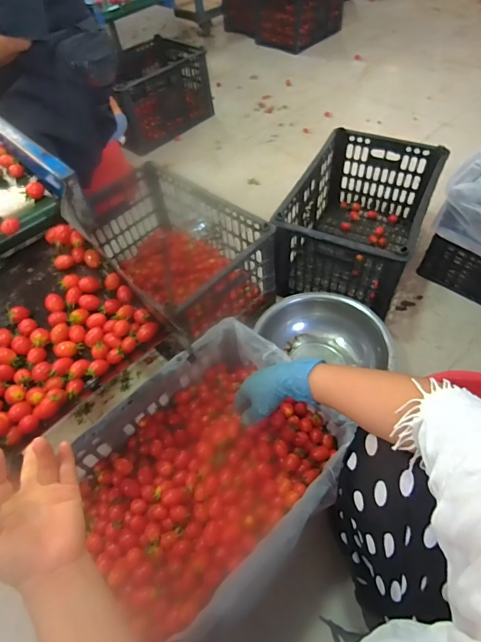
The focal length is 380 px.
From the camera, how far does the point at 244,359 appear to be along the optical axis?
2.485 ft

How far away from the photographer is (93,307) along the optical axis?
23.61 inches

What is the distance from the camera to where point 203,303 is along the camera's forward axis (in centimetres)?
86.2

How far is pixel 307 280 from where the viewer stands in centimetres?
103.6

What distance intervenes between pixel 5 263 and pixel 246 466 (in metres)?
0.510

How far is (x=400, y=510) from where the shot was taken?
43.1cm

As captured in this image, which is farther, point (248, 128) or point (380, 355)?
point (248, 128)

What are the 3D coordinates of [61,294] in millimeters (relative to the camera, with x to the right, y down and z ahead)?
(-286, -43, 610)

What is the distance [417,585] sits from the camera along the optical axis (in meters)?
0.427

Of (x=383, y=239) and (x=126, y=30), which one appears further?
(x=126, y=30)

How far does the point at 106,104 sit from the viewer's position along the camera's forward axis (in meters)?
1.124

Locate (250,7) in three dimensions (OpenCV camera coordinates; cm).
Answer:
(5.9, -181.7, 213.5)

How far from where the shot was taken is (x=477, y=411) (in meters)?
0.356

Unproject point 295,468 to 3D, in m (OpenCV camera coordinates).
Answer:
(0.091, 0.241, 0.625)

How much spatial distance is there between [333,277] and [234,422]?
1.725 ft

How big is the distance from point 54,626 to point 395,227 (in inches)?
48.34

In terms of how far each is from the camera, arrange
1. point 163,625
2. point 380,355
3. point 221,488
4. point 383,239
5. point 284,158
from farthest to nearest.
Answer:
point 284,158 > point 383,239 > point 380,355 > point 221,488 > point 163,625

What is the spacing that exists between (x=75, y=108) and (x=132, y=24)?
1.329 meters

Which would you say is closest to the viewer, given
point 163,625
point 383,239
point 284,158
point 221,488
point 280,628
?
point 163,625

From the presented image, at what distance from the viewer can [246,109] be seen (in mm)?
1791

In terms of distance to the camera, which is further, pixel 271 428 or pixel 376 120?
pixel 376 120

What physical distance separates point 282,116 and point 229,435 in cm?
160.3

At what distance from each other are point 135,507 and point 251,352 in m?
0.314
